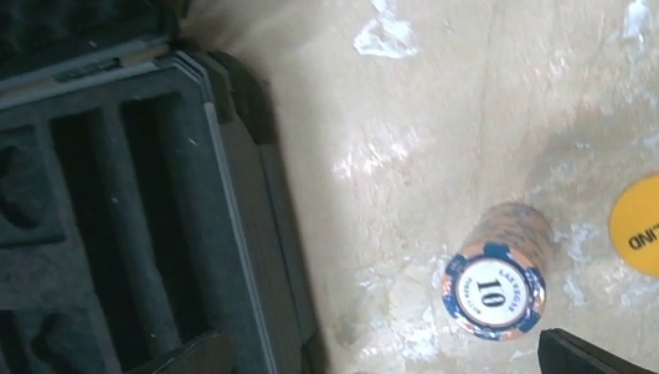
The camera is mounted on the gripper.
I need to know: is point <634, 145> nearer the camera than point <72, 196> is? yep
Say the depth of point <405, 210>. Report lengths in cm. 28.1 centimetres
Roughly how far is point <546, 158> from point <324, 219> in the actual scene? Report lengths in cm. 12.5 centimetres
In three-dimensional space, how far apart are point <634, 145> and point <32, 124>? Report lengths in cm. 31.0 centimetres
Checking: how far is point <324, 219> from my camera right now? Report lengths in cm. 30.5 centimetres
